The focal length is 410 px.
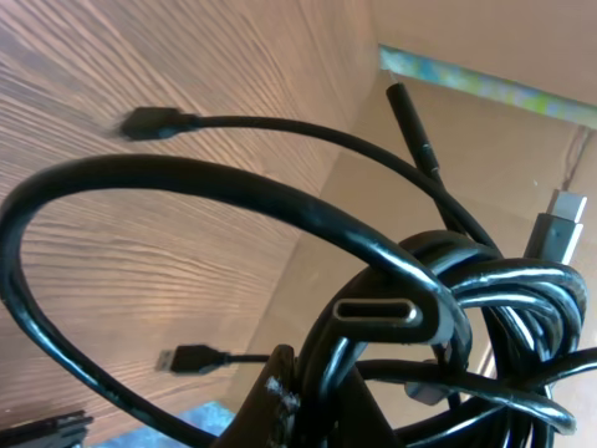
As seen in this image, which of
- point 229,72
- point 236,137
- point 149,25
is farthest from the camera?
point 236,137

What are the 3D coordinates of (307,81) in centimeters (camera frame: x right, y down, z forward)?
(1.5, -22.5, 63.7)

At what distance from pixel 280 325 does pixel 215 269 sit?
0.911ft

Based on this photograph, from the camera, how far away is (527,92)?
30.24 inches

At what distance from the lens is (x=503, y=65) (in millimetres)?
719

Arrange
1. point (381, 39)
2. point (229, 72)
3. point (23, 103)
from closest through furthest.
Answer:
point (23, 103) < point (229, 72) < point (381, 39)

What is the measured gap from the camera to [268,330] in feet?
2.77

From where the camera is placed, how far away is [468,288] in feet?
0.29

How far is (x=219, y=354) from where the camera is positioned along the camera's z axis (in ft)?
2.43

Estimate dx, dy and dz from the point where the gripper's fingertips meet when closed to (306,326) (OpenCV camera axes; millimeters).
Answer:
(13, 175, 730)

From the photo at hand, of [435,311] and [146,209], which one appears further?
[146,209]

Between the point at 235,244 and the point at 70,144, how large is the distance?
32.8 centimetres

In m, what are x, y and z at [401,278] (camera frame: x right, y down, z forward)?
(0.020, 0.010, 0.077)

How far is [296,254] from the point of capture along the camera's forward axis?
0.87m

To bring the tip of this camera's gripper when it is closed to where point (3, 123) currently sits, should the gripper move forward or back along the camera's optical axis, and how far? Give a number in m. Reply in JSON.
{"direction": "forward", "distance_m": 0.194}

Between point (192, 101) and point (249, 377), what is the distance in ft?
1.98

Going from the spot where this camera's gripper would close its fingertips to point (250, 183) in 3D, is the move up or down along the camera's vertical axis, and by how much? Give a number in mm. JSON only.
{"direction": "up", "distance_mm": 41}

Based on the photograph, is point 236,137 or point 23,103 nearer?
point 23,103

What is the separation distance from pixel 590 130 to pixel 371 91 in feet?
1.45

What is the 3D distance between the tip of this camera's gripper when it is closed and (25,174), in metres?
0.31

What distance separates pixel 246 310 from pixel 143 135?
458mm

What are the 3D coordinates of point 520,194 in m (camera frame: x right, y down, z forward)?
(0.427, -0.056, 0.752)

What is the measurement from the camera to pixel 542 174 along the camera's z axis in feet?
2.46

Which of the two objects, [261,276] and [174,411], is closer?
[174,411]

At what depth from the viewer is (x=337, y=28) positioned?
0.66 meters

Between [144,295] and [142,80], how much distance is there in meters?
0.25

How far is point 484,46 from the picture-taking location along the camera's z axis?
2.288 ft
